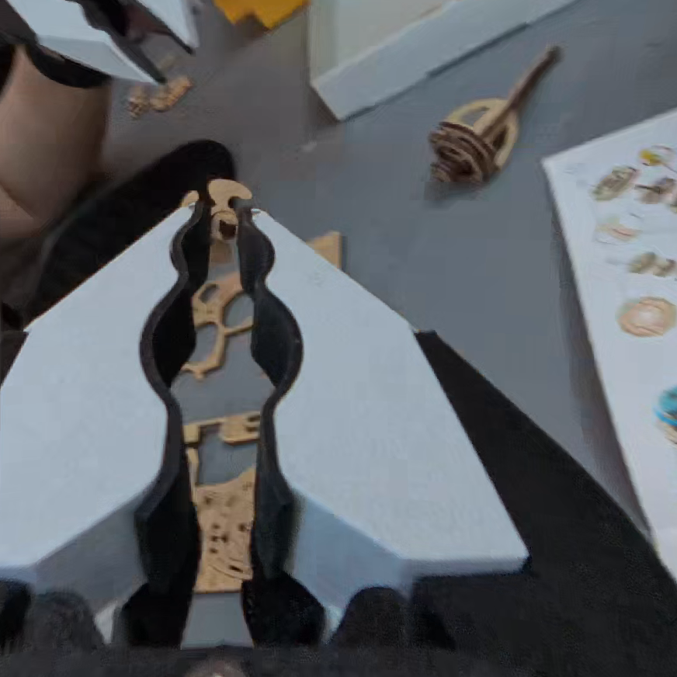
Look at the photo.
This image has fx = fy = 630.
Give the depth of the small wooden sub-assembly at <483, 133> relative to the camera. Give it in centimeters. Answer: 27.9cm
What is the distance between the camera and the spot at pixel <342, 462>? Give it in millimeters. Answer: 78mm
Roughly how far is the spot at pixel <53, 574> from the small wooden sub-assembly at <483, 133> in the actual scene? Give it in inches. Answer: 10.2in
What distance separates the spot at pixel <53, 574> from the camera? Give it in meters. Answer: 0.063m
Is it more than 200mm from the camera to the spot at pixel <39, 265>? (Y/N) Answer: Y
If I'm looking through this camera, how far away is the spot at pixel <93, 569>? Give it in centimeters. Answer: 6.7cm
